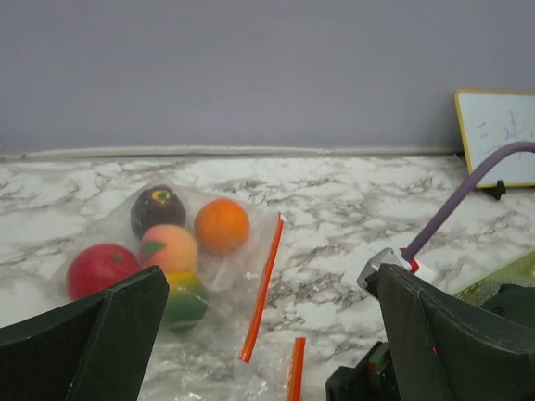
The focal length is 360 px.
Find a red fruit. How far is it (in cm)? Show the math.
Position in the image: (105, 264)
Edge pixels: (66, 283), (129, 251)
Apparent size = √((129 − 66)² + (283 − 251)²) = 71 px
Real size ≈ 7.7 cm
Depth = focal length × real size ÷ apparent size = 360 × 7.7 ÷ 71 = 39.0 cm
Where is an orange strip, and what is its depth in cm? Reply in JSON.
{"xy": [245, 354], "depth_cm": 36.1}
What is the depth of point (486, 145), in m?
0.745
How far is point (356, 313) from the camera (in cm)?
50.5
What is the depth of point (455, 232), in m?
0.653
